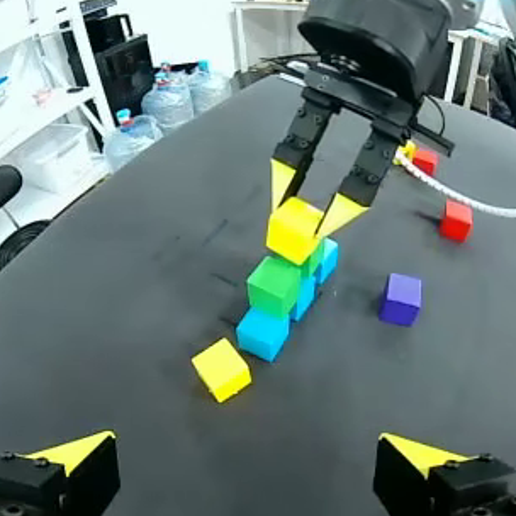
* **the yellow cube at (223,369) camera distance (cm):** 24.9
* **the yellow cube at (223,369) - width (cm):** 3.2
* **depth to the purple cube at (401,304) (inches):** 10.6
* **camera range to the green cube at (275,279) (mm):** 253
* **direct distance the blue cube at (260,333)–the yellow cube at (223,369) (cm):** 3.8
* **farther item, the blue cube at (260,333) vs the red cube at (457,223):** red cube
